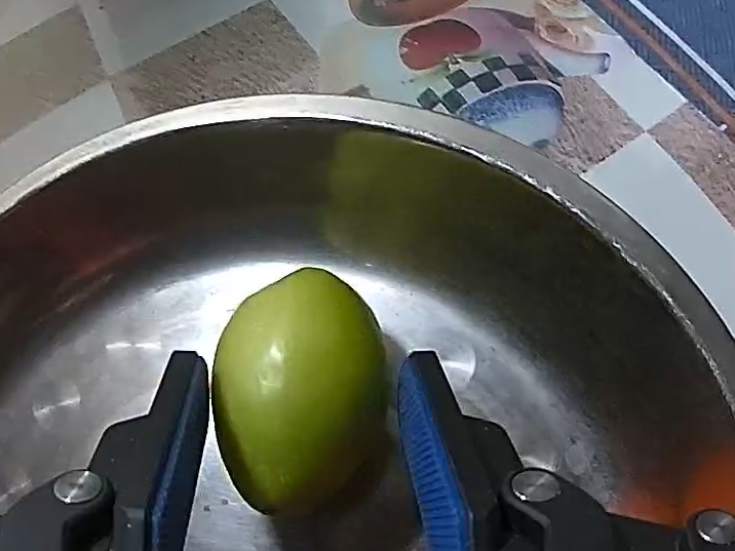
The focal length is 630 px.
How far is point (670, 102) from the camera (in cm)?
16.6
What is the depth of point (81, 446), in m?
0.158
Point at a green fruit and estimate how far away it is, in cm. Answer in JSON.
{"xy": [302, 389], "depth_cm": 11.7}
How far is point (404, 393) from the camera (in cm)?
11.5
